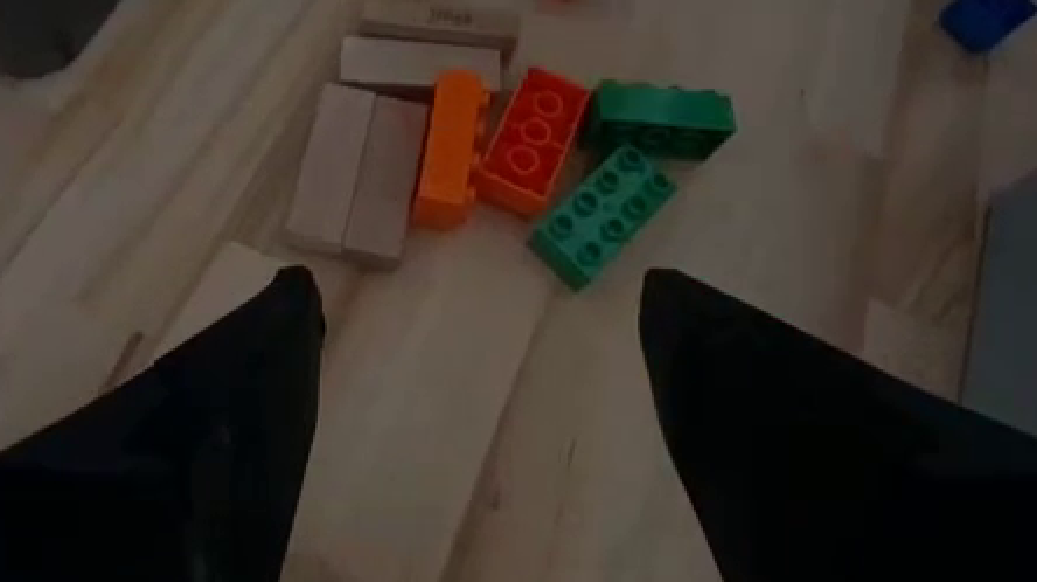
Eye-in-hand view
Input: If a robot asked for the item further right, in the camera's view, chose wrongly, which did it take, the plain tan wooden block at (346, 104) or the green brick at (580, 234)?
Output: The plain tan wooden block
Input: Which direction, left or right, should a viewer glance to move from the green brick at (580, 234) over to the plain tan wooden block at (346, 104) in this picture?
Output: Left
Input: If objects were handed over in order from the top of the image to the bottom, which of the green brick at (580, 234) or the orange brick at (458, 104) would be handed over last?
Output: The green brick
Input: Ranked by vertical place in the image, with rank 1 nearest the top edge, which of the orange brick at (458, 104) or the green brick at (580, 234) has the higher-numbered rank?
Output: The green brick
